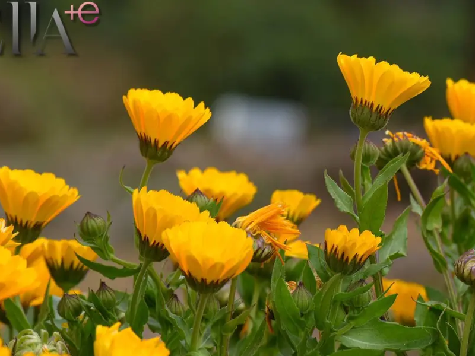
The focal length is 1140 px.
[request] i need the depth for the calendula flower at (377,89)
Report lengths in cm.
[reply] 53.5
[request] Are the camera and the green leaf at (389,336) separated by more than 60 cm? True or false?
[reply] false
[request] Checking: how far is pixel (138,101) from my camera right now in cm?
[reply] 53.7
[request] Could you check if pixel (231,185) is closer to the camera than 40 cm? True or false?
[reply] false
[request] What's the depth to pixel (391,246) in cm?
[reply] 58.1
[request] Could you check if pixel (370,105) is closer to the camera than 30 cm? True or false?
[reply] false
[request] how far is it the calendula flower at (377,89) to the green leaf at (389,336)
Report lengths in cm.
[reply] 11.6
